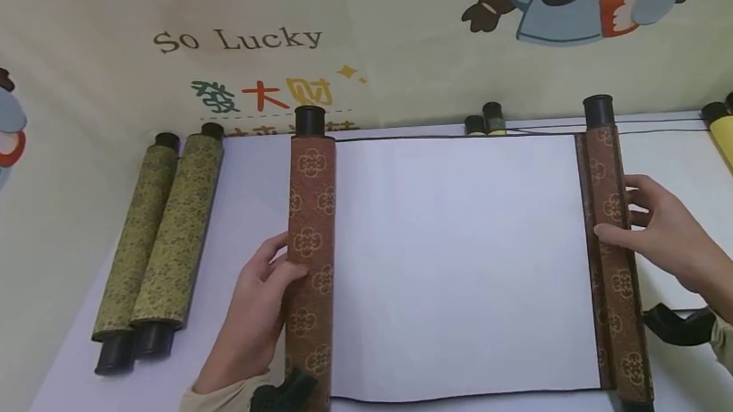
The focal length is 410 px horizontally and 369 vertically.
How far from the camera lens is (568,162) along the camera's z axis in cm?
42.2

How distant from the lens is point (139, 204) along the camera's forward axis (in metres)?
0.626

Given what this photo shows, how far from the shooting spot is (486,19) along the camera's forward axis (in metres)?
0.496

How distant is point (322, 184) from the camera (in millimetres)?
437

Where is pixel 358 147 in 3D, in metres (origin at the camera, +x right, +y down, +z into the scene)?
(-0.008, -0.071, 0.459)

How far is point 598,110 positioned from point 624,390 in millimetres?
314

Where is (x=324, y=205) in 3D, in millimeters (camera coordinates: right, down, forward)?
(-41, -2, 439)

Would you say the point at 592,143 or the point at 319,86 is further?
the point at 319,86

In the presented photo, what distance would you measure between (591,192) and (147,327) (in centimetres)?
52.4

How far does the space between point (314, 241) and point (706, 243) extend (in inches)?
14.26

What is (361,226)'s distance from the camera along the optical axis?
1.501 ft

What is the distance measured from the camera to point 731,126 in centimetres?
51.6

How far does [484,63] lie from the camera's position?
22.09 inches

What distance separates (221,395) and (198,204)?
1.014 ft

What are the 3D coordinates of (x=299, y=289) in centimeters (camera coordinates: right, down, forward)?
(-6.1, 8.8, 43.3)

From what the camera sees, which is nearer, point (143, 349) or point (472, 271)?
point (472, 271)

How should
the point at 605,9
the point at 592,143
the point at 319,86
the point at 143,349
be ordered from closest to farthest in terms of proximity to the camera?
the point at 592,143
the point at 605,9
the point at 143,349
the point at 319,86

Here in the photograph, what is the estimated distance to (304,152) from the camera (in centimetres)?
43.9

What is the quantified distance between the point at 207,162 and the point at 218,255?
150mm

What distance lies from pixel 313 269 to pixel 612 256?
300 millimetres

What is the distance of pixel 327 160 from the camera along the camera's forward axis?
0.439 metres

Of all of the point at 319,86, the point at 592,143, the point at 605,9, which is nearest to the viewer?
the point at 592,143

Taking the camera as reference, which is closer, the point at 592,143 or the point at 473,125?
the point at 592,143
